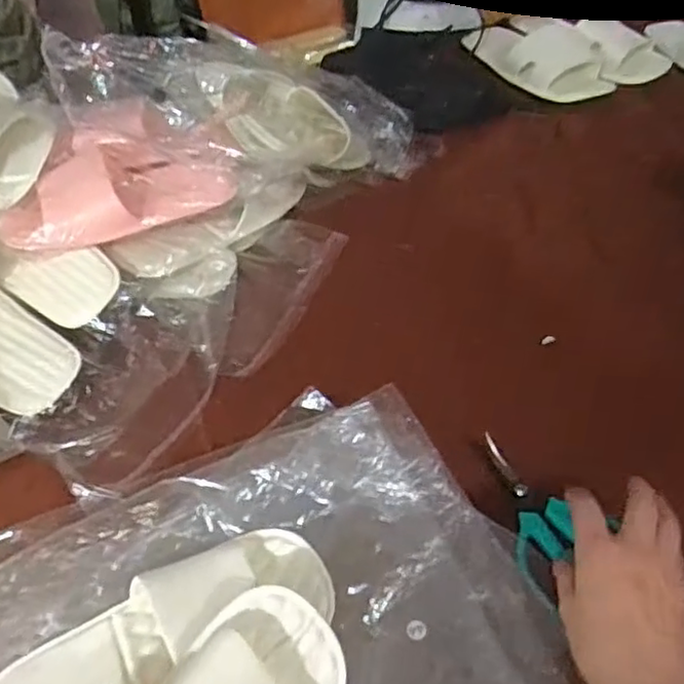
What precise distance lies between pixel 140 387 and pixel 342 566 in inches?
10.02

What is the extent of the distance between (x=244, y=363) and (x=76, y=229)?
20.7 centimetres

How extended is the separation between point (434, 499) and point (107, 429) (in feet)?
0.94

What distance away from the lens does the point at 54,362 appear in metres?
0.61

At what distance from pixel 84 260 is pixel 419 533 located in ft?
1.37

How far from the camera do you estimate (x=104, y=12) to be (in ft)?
7.57

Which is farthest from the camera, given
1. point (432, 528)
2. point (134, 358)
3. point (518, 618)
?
point (134, 358)

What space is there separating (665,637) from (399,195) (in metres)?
0.58

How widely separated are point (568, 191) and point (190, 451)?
21.07 inches

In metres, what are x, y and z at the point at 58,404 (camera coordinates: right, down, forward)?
(-0.249, 0.054, 0.594)

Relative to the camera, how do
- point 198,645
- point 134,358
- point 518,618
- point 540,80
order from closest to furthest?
point 198,645 < point 518,618 < point 134,358 < point 540,80

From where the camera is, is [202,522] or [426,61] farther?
[426,61]

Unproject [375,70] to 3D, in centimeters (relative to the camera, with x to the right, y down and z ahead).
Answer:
(4.8, -39.0, 97.3)

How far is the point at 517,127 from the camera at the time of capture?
0.91m

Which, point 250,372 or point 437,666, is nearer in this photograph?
point 437,666

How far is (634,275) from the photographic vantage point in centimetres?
72.4

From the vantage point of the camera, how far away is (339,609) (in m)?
0.46

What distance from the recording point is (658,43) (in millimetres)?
1046

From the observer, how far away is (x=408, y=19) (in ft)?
3.61

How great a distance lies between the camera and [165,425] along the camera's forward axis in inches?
23.63

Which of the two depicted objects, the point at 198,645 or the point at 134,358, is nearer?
the point at 198,645

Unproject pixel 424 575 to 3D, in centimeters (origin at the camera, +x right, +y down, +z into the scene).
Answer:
(5.8, 16.4, 47.6)

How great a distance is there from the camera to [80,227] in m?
0.66
